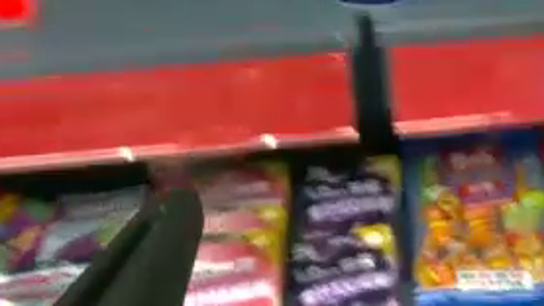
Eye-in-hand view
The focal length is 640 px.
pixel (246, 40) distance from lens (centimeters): 29.5
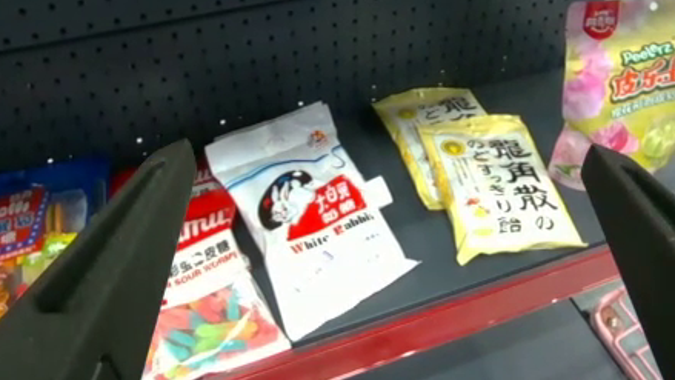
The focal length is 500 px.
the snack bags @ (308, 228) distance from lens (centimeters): 47.4
